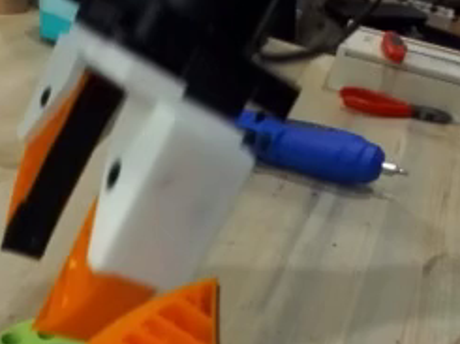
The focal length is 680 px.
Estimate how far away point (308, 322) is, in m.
0.446
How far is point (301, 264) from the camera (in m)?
0.498
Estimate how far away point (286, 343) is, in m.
0.427
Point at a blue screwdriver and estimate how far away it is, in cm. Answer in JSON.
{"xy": [314, 149], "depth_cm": 58.9}
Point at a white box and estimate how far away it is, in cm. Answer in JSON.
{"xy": [417, 72], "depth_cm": 81.9}
